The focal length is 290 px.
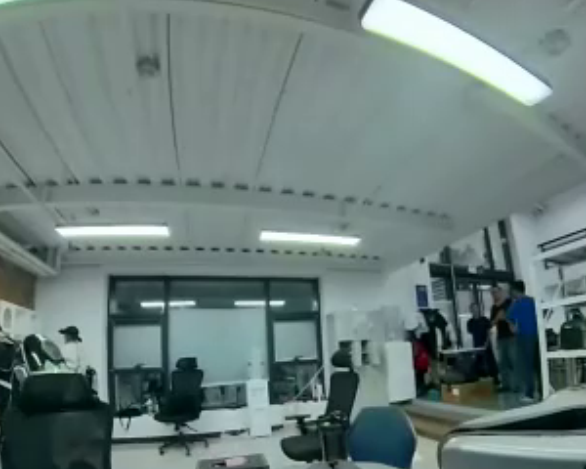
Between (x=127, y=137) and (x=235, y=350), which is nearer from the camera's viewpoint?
(x=127, y=137)

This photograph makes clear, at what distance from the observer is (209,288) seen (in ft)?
16.049

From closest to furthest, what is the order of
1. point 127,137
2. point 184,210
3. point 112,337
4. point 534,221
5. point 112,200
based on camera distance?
point 127,137, point 112,200, point 184,210, point 112,337, point 534,221

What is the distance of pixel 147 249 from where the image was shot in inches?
180.76

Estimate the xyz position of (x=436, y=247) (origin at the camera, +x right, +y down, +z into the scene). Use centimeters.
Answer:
(236.3, 13.4, 458.6)

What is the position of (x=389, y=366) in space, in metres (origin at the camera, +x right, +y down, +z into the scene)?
(1.616, 2.175, 4.411)

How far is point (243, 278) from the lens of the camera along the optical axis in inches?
200.13

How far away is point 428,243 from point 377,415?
11.439 ft

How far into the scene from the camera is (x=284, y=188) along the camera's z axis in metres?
3.281

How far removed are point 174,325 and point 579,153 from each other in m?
5.598

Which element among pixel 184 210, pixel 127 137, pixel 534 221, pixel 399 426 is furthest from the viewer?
pixel 534 221

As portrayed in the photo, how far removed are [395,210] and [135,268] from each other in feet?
13.127

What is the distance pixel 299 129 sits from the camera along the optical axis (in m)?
2.483

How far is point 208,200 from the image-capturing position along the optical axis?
121.07 inches

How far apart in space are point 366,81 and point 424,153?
1.034 metres

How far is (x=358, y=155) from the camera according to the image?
277.5 cm

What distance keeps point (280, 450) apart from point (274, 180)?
10.467 feet

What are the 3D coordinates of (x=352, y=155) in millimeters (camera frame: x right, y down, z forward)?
(539, -751, 2775)

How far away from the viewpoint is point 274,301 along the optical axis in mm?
5032

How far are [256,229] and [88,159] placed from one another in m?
2.250

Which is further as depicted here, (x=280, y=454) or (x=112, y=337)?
(x=112, y=337)

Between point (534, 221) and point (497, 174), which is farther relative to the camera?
point (534, 221)

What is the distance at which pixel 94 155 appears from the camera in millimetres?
2506
